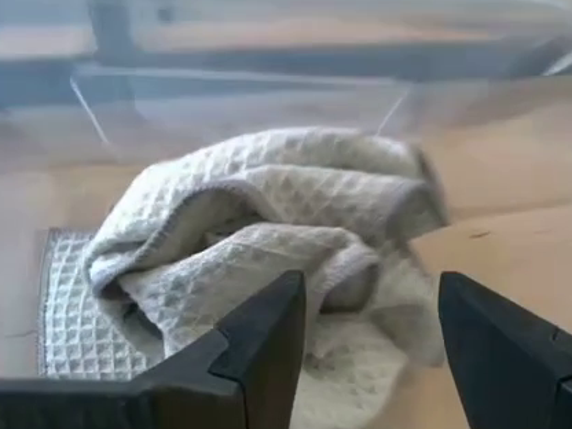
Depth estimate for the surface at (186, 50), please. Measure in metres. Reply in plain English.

In camera coordinates, the surface at (186, 50) has a depth of 0.271 metres.

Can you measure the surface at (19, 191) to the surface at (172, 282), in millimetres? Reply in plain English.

Between the surface at (19, 191) and the surface at (172, 282), the distance is 147 millimetres.

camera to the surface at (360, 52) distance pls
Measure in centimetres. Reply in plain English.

The surface at (360, 52) has a depth from the camera of 27.9 centimetres.

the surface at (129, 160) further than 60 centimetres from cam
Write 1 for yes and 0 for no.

0

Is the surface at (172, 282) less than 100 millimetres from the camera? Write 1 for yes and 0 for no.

0

